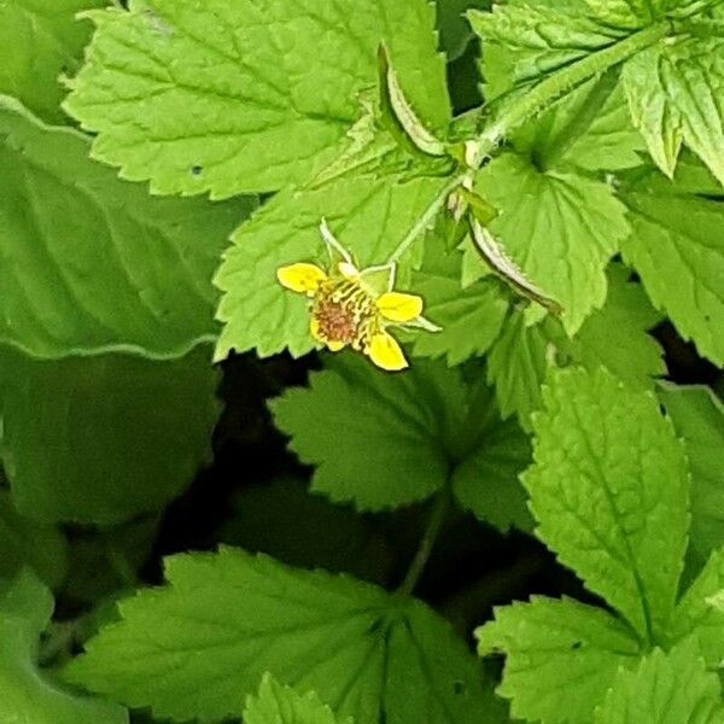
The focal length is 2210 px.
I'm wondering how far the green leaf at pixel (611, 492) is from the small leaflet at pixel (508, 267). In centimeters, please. 7.1
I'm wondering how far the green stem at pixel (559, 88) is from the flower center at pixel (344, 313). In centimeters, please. 3.5
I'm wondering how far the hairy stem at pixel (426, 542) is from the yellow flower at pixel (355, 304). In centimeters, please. 10.5
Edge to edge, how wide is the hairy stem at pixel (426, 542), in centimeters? 0.2
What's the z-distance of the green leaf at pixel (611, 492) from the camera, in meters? 0.294
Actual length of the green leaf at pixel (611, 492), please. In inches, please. 1.5
